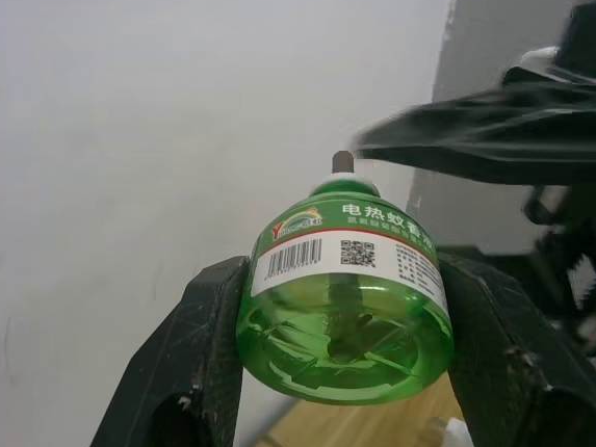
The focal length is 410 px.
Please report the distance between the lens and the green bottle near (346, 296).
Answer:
6.9 cm
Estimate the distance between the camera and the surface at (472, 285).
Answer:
7.5 cm
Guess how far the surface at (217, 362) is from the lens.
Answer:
6.6 cm
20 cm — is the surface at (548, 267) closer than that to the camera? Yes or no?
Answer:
Yes
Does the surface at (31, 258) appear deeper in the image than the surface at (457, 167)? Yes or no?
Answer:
Yes
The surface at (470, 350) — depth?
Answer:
7.3 cm
